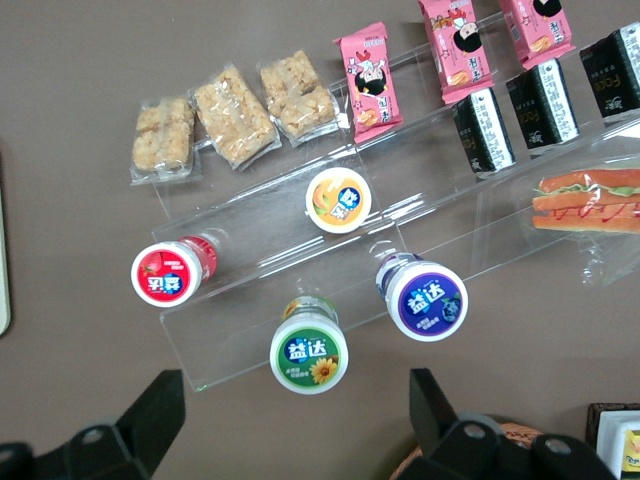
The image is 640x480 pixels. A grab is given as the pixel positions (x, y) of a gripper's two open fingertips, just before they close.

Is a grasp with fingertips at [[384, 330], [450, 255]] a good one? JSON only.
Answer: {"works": true}

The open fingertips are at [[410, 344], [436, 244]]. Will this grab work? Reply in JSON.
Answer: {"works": true}

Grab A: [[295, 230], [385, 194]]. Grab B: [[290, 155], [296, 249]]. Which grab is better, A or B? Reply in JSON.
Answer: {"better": "A", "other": "slips"}

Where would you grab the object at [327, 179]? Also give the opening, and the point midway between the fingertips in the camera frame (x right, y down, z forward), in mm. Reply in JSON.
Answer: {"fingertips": [[331, 241], [342, 159]], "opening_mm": 75, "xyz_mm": [11, -36, 350]}

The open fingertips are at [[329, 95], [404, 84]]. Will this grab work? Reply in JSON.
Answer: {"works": true}

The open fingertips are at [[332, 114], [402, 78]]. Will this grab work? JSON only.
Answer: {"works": true}

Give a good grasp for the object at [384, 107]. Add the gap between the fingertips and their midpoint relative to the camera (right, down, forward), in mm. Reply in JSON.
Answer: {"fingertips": [[337, 94], [394, 81]], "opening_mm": 68, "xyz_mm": [48, -175, 442]}

